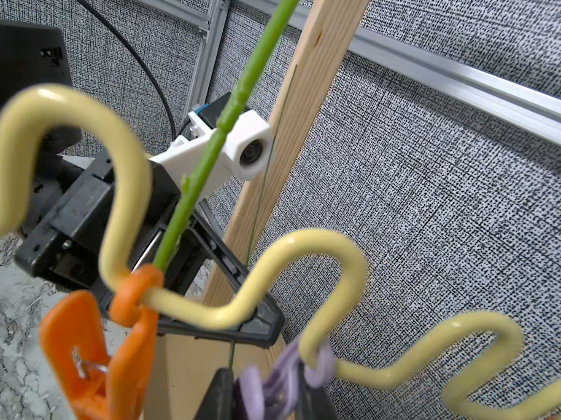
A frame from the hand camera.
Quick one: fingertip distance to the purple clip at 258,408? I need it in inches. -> Roughly 0.4 inches
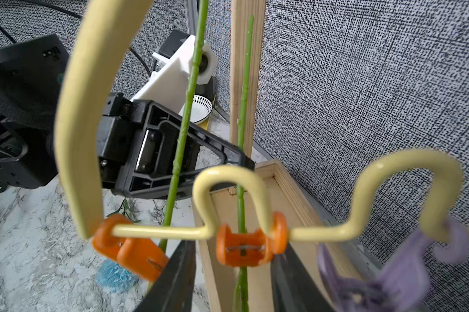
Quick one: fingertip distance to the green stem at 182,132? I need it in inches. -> Roughly 2.9 inches
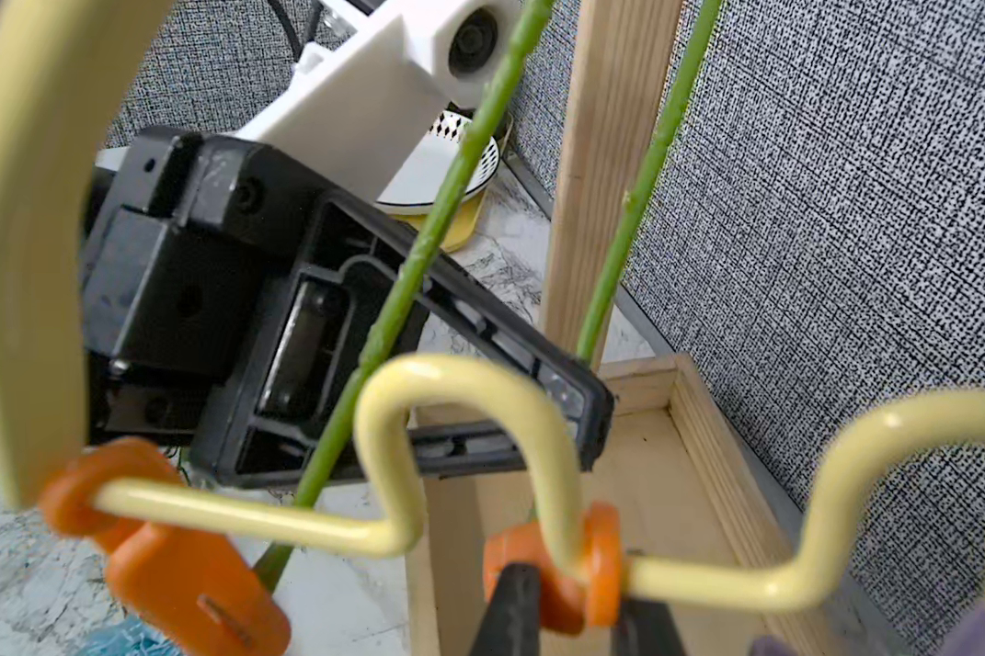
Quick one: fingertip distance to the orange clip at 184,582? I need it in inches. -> Roughly 3.0 inches
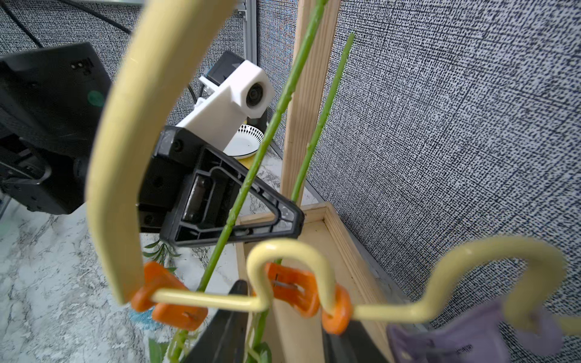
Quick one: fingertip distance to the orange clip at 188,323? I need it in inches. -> Roughly 2.1 inches
